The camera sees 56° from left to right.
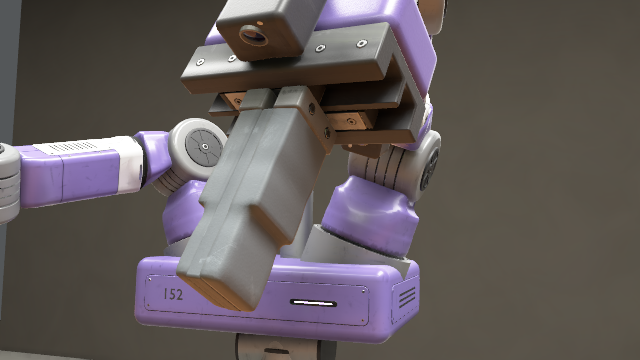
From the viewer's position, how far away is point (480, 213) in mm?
3836

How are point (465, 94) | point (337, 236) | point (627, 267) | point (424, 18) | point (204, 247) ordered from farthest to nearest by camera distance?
point (465, 94), point (627, 267), point (337, 236), point (424, 18), point (204, 247)

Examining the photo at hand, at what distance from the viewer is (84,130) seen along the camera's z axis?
189.76 inches

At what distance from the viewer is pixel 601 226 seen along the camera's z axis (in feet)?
11.868

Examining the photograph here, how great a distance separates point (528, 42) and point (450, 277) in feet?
5.239

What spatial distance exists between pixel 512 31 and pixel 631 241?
149.9 cm

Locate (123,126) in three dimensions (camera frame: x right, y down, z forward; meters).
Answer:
(-1.553, -0.423, 4.711)

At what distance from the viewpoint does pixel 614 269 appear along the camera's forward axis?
3.575 m

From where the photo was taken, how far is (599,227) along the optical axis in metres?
3.620

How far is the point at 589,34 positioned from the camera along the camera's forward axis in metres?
3.734

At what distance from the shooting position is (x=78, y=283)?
4709 millimetres

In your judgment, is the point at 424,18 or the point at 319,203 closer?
the point at 424,18

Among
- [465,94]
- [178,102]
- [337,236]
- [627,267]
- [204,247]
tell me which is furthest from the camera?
[178,102]

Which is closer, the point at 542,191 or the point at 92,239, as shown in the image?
the point at 542,191

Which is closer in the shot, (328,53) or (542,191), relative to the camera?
(328,53)

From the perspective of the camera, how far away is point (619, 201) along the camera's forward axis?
3600 millimetres

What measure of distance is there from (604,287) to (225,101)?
150.22 inches

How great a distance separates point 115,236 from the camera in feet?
15.237

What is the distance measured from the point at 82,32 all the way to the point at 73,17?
16.8 centimetres

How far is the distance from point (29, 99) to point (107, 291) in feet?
5.839

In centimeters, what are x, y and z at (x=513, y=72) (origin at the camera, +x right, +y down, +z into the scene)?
(125.0, -69.5, 385.2)

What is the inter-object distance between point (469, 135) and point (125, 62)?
9.021 feet

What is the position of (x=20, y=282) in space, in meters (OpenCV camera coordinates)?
(-2.451, 0.839, 4.878)
